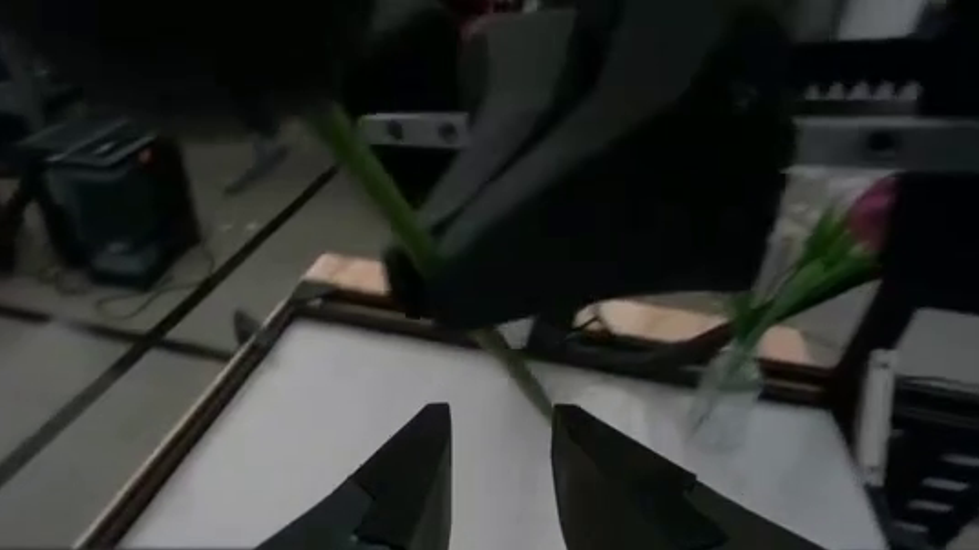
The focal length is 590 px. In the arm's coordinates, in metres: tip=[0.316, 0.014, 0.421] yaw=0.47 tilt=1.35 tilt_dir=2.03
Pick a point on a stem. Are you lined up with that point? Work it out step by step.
Stem: pixel (368, 172)
Going straight down, the gripper lands: below the image
Gap right in the image ≈ -0.027 m
Gap up in the image ≈ 0.007 m
Image right, in the arm's axes = (cos(yaw), sin(yaw)) = (cos(0.47), sin(0.47)) = (0.892, 0.453)
Image up, in the arm's axes = (-sin(yaw), cos(yaw)) = (-0.453, 0.892)
Move = gap right · image right + gap up · image up = -0.027 · (0.892, 0.453) + 0.007 · (-0.453, 0.892) = (-0.027, -0.006) m
New position = tip + move = (0.316, 0.014) + (-0.027, -0.006) = (0.289, 0.008) m
Length of the move = √((-0.027)² + (-0.006)²) = 0.028 m
Lined up (within 0.02 m)? 0.028 ≥ 0.02, so no
